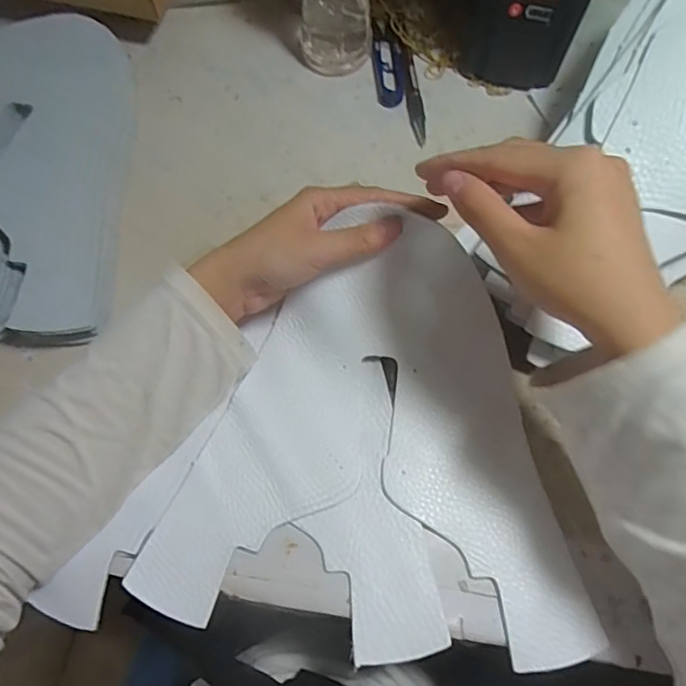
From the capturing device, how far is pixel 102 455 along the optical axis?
11.68 inches

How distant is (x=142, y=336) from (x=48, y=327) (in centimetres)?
9.3

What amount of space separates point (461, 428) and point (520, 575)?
0.301 ft

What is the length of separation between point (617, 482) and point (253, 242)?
22.6cm

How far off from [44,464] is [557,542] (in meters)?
0.293

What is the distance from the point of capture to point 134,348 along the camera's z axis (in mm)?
305

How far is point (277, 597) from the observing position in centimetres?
31.2

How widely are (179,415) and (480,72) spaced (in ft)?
1.164

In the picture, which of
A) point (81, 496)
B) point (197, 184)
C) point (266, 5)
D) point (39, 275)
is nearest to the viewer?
point (81, 496)

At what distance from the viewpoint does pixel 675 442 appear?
22.0cm

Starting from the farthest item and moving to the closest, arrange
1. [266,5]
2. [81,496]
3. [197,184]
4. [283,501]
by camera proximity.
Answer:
[266,5] > [197,184] > [283,501] > [81,496]

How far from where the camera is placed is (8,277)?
0.373m

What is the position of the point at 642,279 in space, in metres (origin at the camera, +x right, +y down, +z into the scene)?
(0.123, -0.026, 0.222)

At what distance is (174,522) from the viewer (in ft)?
1.065

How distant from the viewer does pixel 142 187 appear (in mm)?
422

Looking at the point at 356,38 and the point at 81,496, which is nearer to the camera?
the point at 81,496

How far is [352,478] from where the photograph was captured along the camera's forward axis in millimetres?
330

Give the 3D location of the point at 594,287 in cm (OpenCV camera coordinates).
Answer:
(10.3, -2.3, 22.3)

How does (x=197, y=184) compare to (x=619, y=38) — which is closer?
(x=619, y=38)

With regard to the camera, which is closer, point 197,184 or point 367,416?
point 367,416

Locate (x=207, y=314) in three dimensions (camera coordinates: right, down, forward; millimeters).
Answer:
(-80, -17, 317)

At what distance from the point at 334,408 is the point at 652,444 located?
0.181 metres

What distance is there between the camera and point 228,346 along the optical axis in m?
0.329
